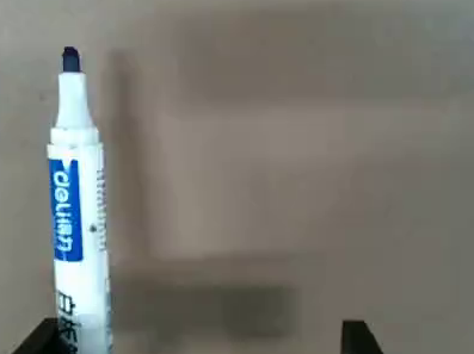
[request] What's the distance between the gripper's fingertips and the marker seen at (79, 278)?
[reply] Around 53 mm, I'd say.
